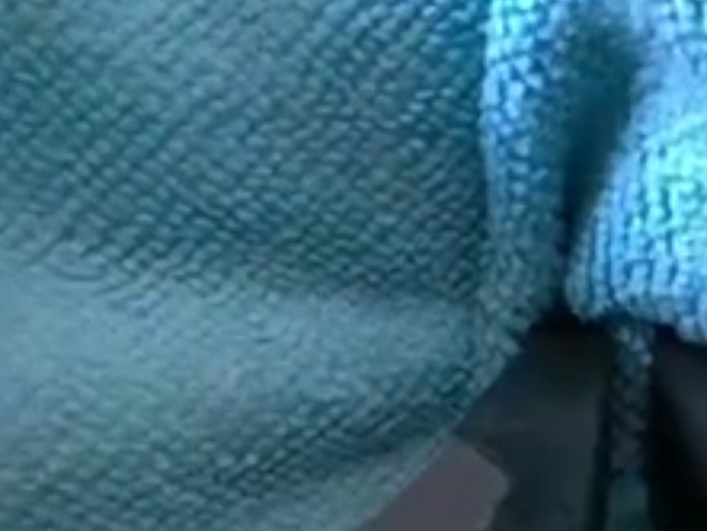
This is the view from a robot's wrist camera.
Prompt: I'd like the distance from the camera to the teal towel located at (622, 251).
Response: 8.7 cm

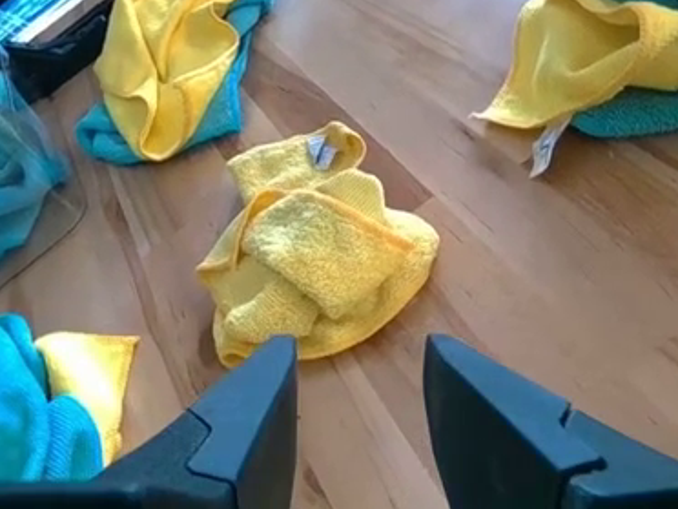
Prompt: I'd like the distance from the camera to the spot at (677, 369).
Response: 23.6 cm

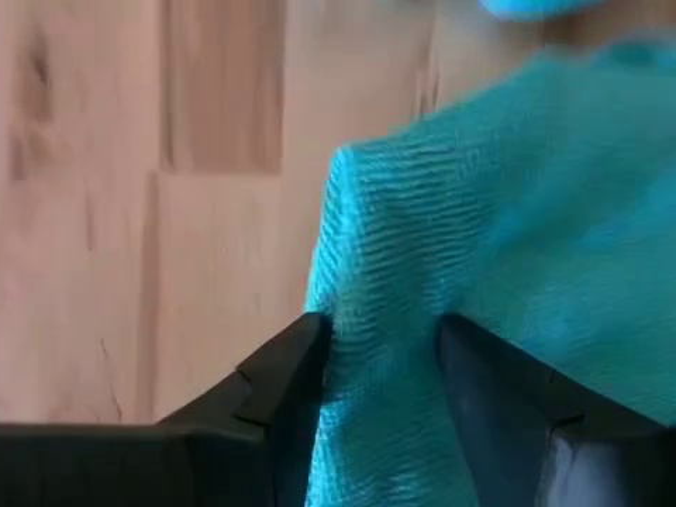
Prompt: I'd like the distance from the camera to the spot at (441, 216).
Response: 10.9 cm

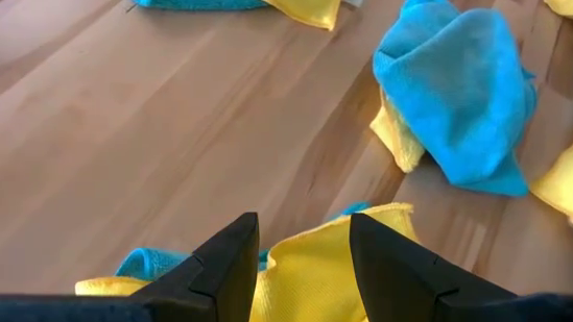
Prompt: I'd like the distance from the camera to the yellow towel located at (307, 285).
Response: 23.1 cm

